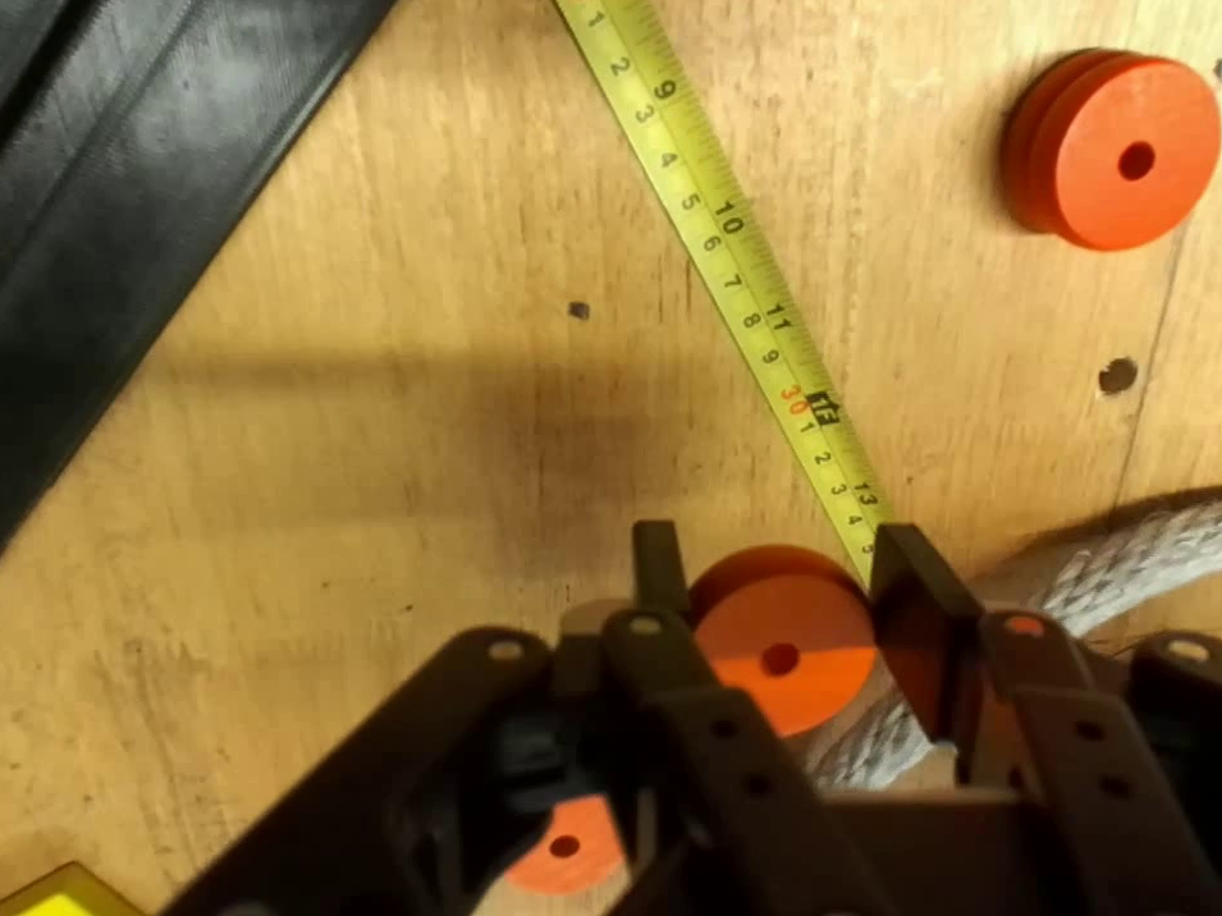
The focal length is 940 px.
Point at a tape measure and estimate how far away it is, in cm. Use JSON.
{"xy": [751, 303], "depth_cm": 20.2}
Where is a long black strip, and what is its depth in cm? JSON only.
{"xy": [205, 114], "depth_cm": 16.6}
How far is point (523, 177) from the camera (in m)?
0.19
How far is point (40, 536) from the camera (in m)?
0.20
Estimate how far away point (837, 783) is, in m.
0.23
